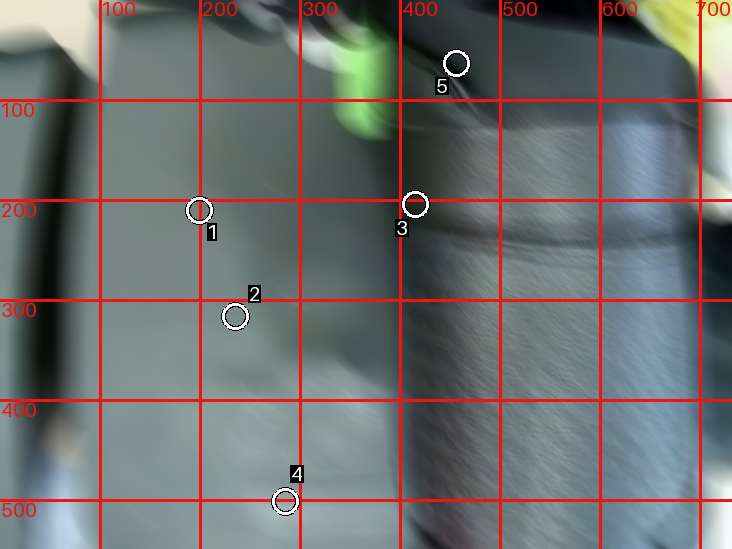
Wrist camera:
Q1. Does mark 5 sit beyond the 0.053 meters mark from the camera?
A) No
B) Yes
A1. B)

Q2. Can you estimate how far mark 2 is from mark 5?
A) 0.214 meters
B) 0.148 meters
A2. B)

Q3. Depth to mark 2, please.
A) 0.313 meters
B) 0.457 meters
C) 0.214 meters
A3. C)

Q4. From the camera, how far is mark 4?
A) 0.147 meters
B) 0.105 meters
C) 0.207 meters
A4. C)

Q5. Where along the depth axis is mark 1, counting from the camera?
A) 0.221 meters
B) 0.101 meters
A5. A)

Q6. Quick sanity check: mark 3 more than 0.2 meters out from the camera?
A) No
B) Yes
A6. A)

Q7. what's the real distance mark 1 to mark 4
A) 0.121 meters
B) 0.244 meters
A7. A)

